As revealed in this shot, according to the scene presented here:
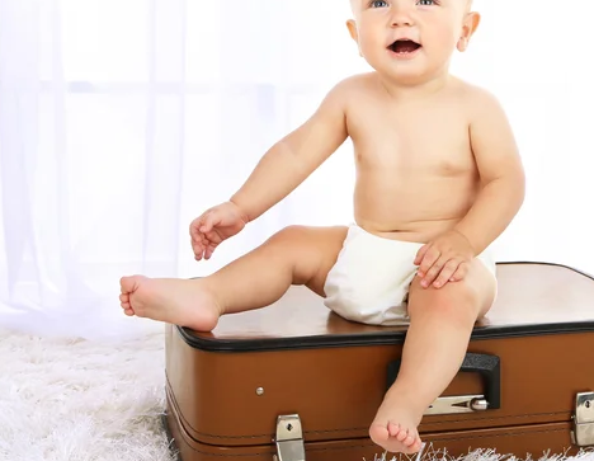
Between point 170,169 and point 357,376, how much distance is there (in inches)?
34.8

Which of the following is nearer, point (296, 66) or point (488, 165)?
point (488, 165)

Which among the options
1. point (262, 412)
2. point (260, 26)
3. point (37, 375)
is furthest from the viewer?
point (260, 26)

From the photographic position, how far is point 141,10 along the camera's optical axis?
199 cm

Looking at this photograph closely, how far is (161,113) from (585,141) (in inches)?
33.4

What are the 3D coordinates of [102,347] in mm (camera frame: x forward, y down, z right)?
(1830, 200, -334)

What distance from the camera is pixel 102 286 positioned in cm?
208

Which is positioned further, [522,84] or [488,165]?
[522,84]

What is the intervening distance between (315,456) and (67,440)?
0.31 meters

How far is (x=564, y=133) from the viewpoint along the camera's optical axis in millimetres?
2057

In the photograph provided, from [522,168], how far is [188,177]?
0.87m

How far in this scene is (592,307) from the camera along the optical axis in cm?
133

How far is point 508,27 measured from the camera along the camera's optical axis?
6.63 feet

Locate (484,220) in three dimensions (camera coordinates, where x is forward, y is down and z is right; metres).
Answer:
(1.28, -0.01, 0.23)

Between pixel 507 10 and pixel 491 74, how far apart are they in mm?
124

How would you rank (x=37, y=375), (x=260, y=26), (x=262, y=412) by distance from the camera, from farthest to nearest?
(x=260, y=26) > (x=37, y=375) > (x=262, y=412)

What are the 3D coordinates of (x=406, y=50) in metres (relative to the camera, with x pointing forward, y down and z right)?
(1.28, -0.22, 0.13)

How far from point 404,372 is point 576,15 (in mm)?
1134

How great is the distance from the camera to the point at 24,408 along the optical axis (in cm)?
144

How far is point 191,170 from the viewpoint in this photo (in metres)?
2.04

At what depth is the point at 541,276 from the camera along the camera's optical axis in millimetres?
1517

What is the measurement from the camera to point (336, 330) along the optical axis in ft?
4.06
